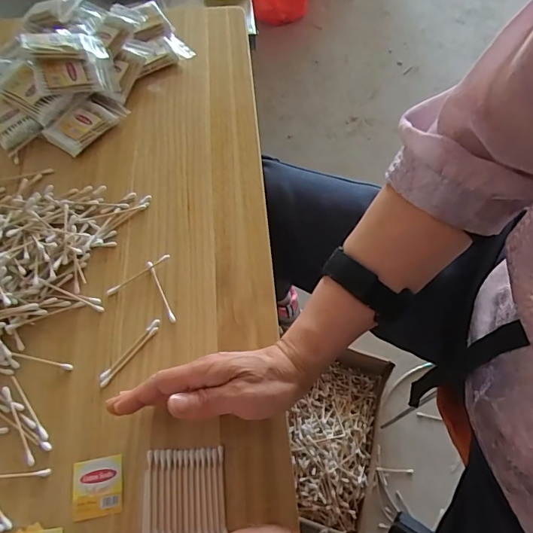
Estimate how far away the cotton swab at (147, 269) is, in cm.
44.8
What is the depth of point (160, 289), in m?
0.439
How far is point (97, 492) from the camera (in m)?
0.358
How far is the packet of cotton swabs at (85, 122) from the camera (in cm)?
54.3
